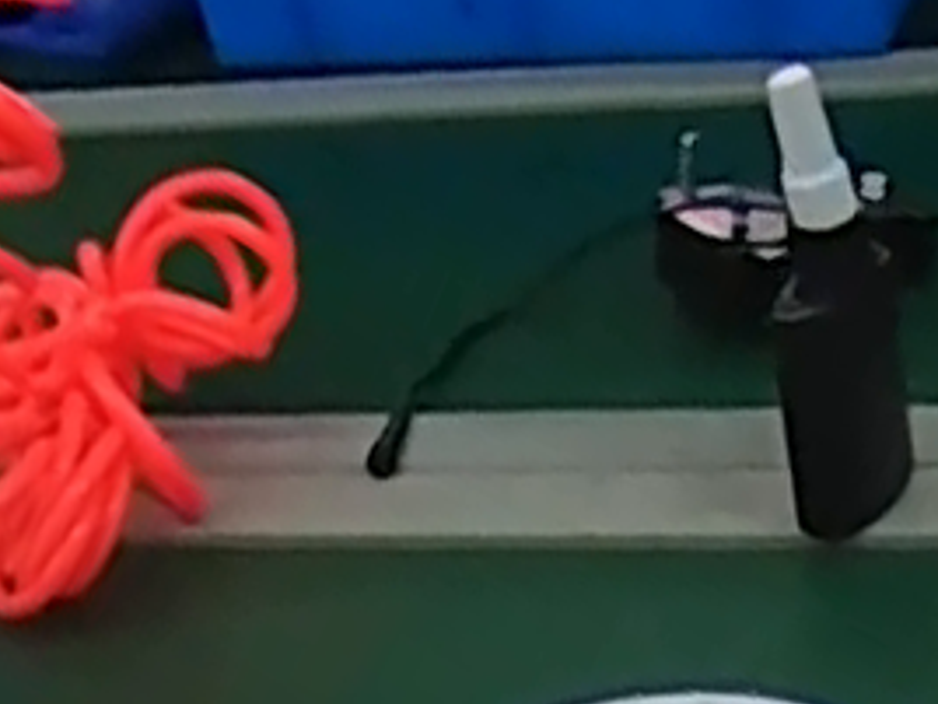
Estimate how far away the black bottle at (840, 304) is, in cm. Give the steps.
Endpoints: (806, 65), (849, 539)
Actual size ≈ 15.6 cm
Apparent size = √((849 − 806)² + (539 − 65)²) = 476 px
Focal length ≈ 2090 px
Depth = focal length × actual size ÷ apparent size = 2090 × 15.6 ÷ 476 = 68.5 cm
